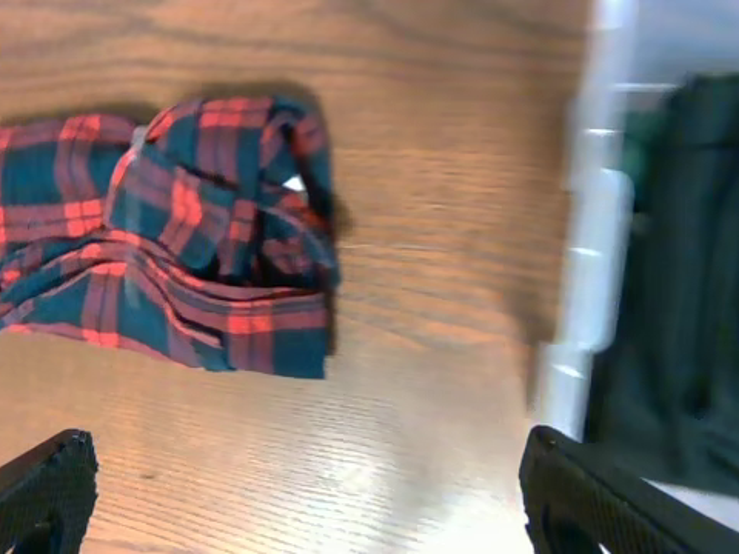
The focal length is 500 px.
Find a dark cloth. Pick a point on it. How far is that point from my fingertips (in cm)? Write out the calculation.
Where the fingertips would meet: pixel (292, 454), depth ≈ 9.5 cm
Dark cloth: pixel (148, 248), depth ≈ 35.6 cm
Forward = object depth - fingertip depth = 35.6 - 9.5 = 26.1 cm
Right of the fingertips ≈ -10.6 cm
Down from the fingertips ≈ -5.5 cm
Straight-line distance = √(forward² + right² + down²) = √(26.1² + (-10.6)² + (-5.5)²) = 28.7 cm
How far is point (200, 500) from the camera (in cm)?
39.7
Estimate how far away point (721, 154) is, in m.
0.255
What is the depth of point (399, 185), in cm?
36.1
